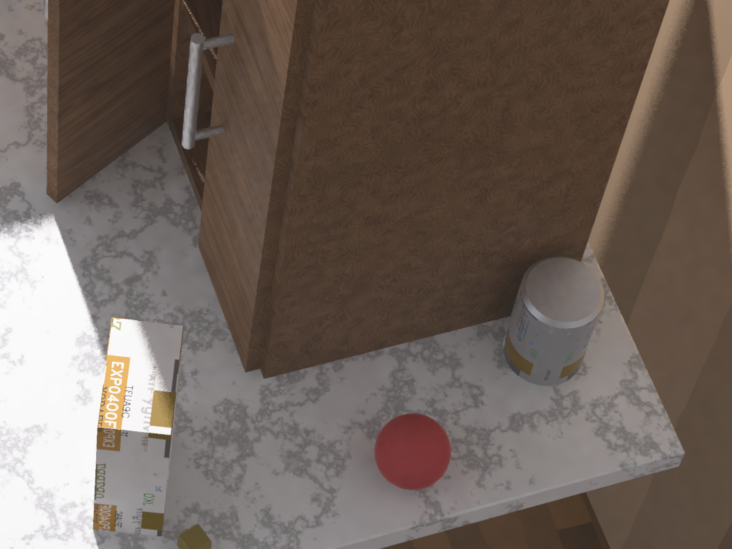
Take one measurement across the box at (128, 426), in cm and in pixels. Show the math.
Real size ≈ 6.0 cm
Edges: (98, 423), (173, 431)
Size in the image = √((173 - 98)² + (431 - 423)²) = 75 px
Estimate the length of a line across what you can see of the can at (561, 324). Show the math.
Real size ≈ 7.3 cm
Edges: (513, 308), (591, 334)
Size in the image = √((591 - 513)² + (334 - 308)²) = 82 px
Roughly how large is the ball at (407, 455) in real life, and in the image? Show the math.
Real size ≈ 6.6 cm
Edges: (385, 478), (439, 424)
Size in the image = √((439 - 385)² + (478 - 424)²) = 76 px
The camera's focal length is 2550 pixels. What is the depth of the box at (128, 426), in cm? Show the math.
Distance = focal length × real size / size in the image = 2550 × 6.0 / 75 = 204.0 cm
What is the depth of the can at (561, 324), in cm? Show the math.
Distance = focal length × real size / size in the image = 2550 × 7.3 / 82 = 227.0 cm
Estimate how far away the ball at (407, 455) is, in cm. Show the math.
Distance = focal length × real size / size in the image = 2550 × 6.6 / 76 = 221.4 cm
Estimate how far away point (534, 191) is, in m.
2.154
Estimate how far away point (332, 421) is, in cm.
225.8
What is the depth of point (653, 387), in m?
2.313
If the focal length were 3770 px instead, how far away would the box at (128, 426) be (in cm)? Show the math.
Distance = focal length × real size / size in the image = 3770 × 6.0 / 75 = 301.6 cm
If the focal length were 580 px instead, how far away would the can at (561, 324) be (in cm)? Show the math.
Distance = focal length × real size / size in the image = 580 × 7.3 / 82 = 51.6 cm
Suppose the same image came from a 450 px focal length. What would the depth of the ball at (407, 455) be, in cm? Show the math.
Distance = focal length × real size / size in the image = 450 × 6.6 / 76 = 39.1 cm
